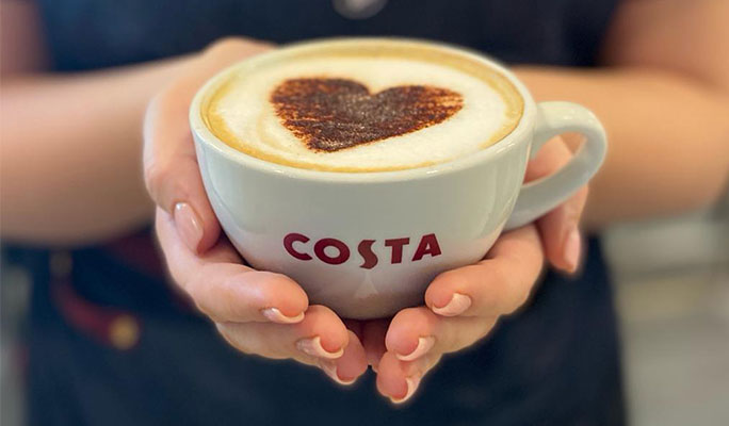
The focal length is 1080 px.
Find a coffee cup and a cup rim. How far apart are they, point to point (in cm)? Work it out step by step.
Coffee cup: at (378, 163), depth ≈ 33.8 cm
Cup rim: at (365, 178), depth ≈ 32.3 cm
Offset across the image ≈ 0.7 cm
Depth offset = 33.8 − 32.3 = 1.5 cm
Distance = √(offset across the image² + depth offset²) = √(0.7² + 1.5²) = 1.7 cm
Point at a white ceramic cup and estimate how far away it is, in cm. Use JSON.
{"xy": [388, 208], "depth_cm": 32.8}
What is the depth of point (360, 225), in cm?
33.2
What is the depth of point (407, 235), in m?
0.34
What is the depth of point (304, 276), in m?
0.35
